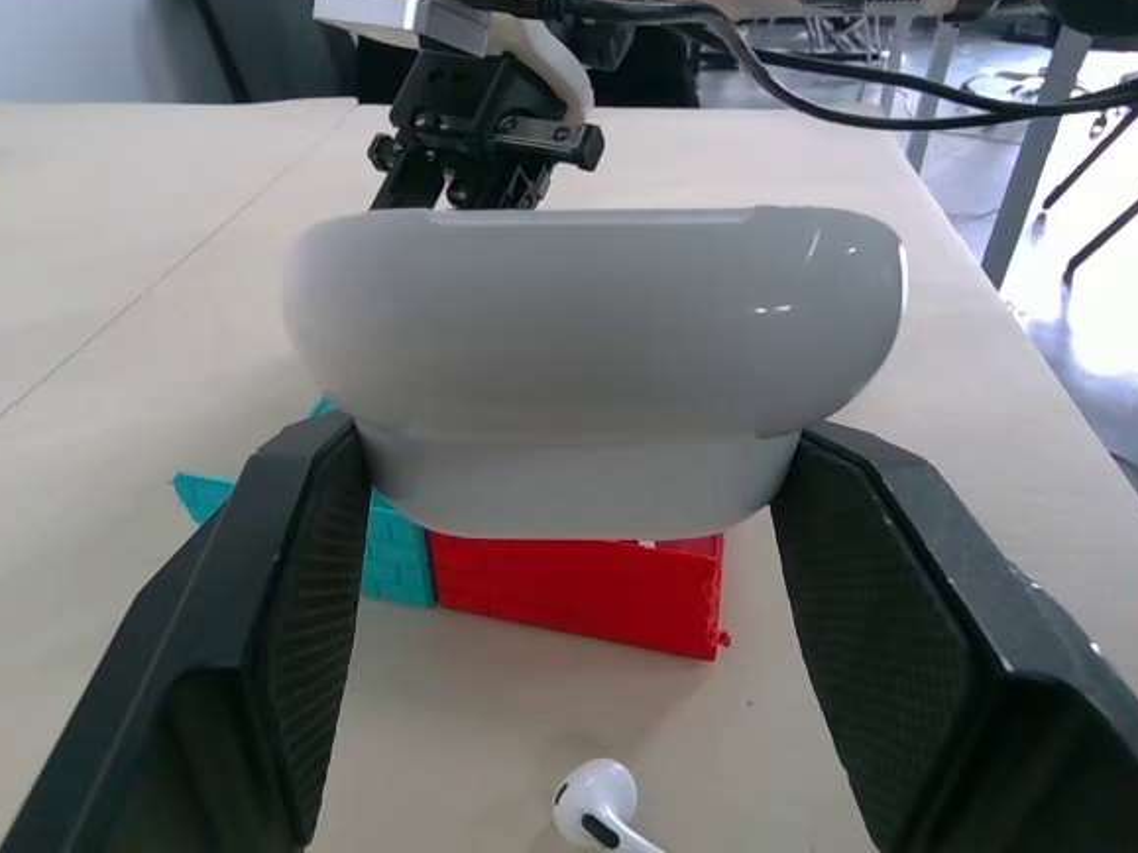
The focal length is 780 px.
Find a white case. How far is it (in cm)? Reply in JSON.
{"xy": [598, 372], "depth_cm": 7.3}
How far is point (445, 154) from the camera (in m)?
0.26
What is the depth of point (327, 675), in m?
0.08
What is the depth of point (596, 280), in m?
0.07
